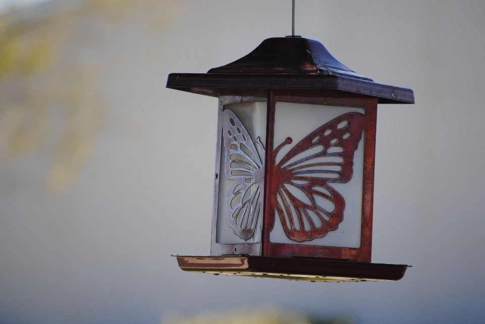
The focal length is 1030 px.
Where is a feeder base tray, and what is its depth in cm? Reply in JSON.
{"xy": [292, 269], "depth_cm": 95.3}
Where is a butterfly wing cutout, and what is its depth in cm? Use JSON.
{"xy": [314, 178], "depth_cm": 101.6}
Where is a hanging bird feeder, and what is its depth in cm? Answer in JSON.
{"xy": [292, 165], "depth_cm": 100.7}
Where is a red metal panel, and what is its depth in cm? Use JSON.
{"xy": [344, 175], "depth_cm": 102.3}
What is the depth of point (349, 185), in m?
1.026
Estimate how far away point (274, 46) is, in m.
1.026
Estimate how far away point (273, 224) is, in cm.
99.3
